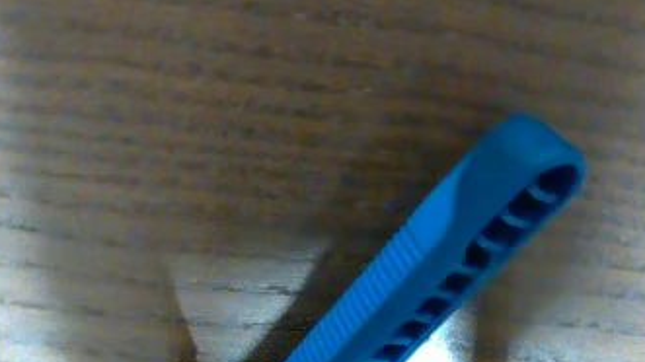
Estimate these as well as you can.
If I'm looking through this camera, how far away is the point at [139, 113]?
approximately 8.0cm

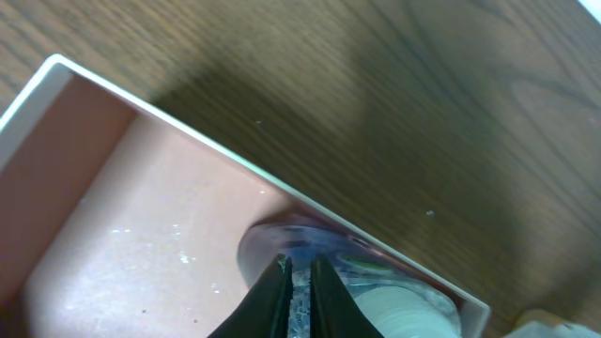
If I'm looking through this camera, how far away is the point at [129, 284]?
approximately 18.2cm

